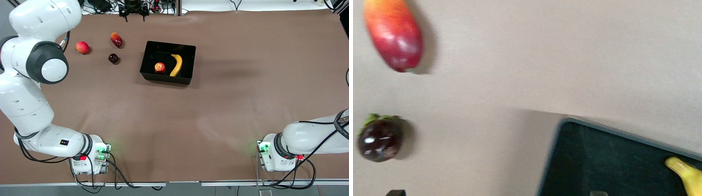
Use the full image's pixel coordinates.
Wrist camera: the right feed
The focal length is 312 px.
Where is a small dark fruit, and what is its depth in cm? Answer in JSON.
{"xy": [380, 139], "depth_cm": 41.6}
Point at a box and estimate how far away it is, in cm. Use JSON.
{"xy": [619, 164], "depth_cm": 42.5}
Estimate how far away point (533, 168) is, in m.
0.442
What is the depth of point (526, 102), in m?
0.437
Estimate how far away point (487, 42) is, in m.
0.438
